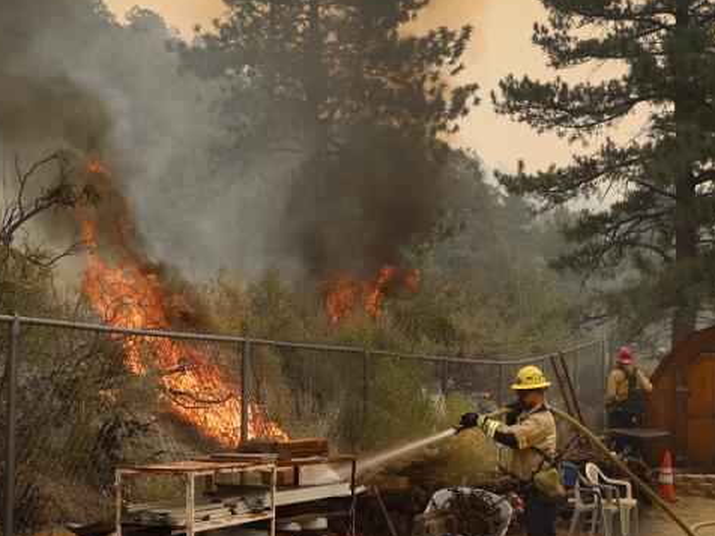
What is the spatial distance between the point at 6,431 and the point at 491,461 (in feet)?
28.8

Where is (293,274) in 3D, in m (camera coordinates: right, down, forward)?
(-1.56, 0.16, 24.60)

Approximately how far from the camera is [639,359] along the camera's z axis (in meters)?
42.6

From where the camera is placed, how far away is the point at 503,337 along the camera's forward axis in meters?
27.9

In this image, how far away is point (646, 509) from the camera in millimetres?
15952

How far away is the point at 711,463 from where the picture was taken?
19.3m

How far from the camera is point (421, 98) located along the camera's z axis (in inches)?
1267

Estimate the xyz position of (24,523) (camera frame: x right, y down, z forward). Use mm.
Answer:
(-2332, 1787, 6922)

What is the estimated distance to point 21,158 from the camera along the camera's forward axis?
66.1 feet

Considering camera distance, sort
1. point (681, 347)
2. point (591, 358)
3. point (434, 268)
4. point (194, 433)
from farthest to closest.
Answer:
1. point (434, 268)
2. point (591, 358)
3. point (681, 347)
4. point (194, 433)

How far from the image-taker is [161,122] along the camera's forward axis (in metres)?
39.7

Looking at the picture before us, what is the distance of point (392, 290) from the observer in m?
24.5

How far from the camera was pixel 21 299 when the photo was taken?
9201 millimetres

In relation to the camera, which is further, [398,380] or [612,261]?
[612,261]

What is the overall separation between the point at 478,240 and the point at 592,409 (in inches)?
1360

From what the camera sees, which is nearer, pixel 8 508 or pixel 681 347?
pixel 8 508

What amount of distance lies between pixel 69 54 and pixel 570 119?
1327 cm

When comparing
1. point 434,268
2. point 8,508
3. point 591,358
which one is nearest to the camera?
point 8,508

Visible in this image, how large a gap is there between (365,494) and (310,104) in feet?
79.9

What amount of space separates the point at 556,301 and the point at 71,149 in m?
27.1

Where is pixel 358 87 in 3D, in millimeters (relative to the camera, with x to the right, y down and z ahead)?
(-52, -5538, 32478)

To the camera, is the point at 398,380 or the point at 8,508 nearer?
the point at 8,508

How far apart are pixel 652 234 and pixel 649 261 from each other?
8.99ft
